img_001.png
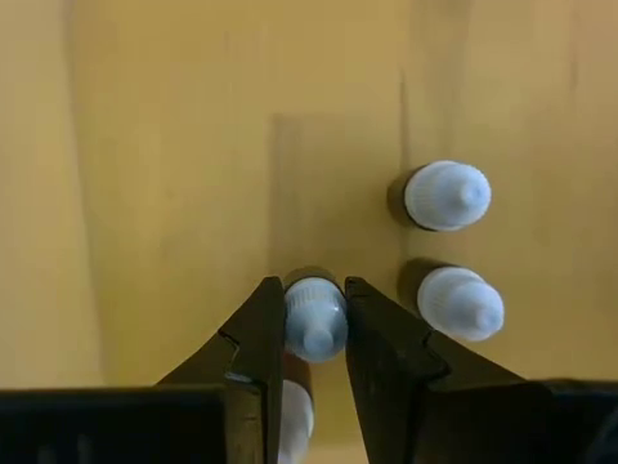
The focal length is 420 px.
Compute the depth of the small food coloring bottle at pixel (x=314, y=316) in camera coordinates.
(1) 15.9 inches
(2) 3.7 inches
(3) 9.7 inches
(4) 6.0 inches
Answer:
2
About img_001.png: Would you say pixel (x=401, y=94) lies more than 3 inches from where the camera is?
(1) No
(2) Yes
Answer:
2
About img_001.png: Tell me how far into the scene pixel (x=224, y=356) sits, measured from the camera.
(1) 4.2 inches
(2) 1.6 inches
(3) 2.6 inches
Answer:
3
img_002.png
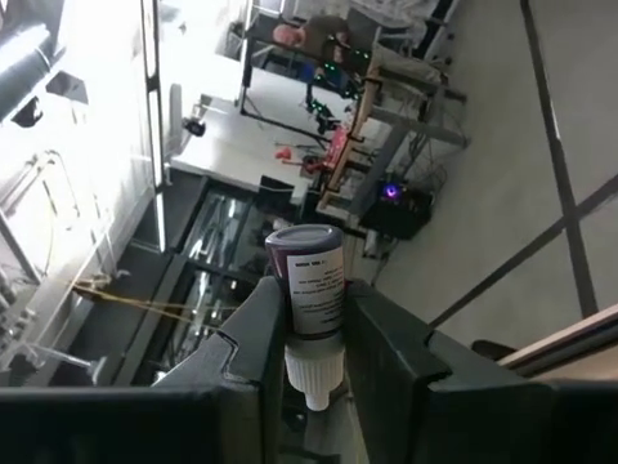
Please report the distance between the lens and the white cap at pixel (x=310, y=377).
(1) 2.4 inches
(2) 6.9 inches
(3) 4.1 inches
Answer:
3
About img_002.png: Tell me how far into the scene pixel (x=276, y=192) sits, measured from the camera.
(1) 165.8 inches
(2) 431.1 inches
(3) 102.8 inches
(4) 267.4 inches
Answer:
1
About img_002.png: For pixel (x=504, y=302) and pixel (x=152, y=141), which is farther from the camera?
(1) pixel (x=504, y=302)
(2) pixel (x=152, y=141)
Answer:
2
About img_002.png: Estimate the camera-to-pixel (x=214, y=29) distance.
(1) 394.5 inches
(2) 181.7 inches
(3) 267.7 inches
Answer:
2
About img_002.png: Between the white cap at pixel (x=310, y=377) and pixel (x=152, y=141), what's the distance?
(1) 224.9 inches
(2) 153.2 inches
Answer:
2
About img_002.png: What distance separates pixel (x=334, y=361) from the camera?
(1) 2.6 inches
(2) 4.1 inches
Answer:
2
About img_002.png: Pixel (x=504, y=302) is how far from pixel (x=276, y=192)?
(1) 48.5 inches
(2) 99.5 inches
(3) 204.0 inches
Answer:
2
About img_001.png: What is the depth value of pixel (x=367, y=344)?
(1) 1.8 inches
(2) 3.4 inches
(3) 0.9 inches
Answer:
2
